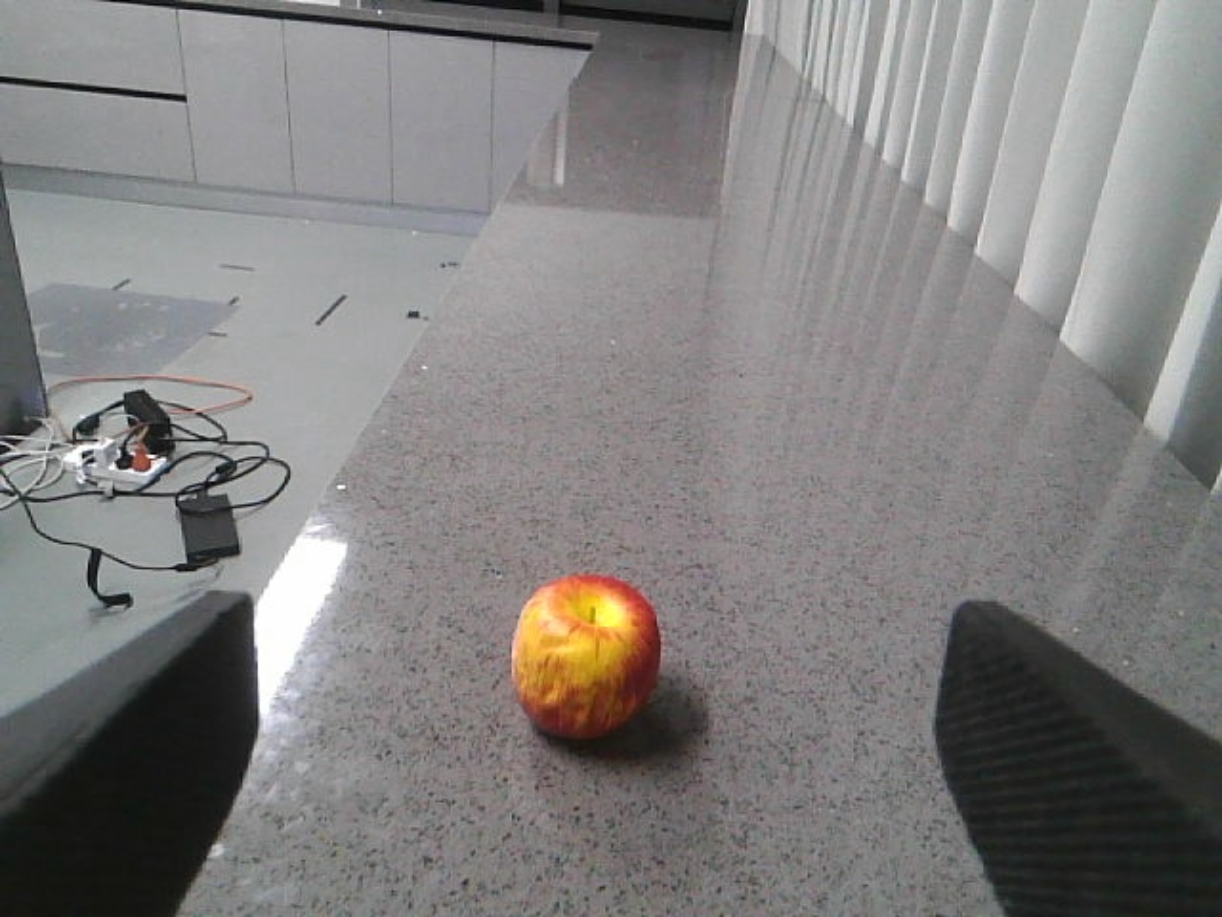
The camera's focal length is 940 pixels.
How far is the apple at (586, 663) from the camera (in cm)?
44.7
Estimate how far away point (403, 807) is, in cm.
42.0
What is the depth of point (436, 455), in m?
0.695
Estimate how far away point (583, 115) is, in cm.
197.5
